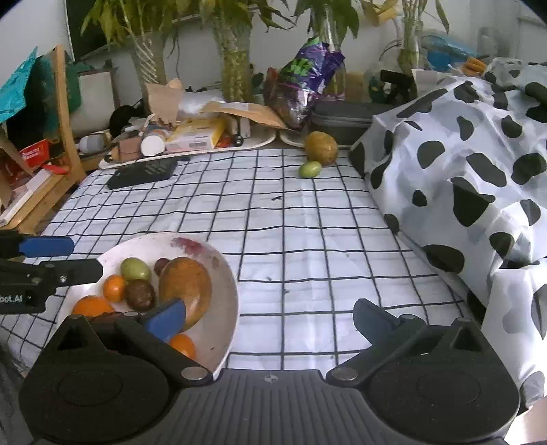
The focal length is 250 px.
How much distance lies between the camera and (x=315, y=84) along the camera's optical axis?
0.45 metres

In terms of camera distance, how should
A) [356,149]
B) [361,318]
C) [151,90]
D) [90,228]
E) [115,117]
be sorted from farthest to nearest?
[115,117] > [151,90] > [356,149] > [90,228] > [361,318]

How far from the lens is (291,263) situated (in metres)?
0.27

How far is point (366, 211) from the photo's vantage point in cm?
32.8

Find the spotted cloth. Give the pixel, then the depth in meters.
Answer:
(461, 164), 0.267 meters

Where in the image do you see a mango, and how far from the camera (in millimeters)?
[320, 147], 397 millimeters

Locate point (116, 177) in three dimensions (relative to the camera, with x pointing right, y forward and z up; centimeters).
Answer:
(-31.1, 44.3, 12.3)

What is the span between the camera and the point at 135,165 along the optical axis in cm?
46.8

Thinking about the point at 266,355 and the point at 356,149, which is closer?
the point at 266,355

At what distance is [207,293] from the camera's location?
0.22 m

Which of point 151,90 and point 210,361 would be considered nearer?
point 210,361

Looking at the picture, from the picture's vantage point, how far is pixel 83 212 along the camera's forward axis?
38.9 centimetres

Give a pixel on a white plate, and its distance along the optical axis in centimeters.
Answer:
(225,291), 22.8 centimeters

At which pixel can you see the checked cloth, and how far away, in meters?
[307,239], 0.297 meters

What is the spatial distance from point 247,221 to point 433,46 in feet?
3.41

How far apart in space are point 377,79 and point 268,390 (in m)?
0.65

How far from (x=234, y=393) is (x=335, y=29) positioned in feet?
2.23

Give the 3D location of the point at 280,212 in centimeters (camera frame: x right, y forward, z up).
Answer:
(1.3, 33.7, 3.4)

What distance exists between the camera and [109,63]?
827 millimetres

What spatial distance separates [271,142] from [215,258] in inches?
13.24

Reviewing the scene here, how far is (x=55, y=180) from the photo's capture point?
641mm
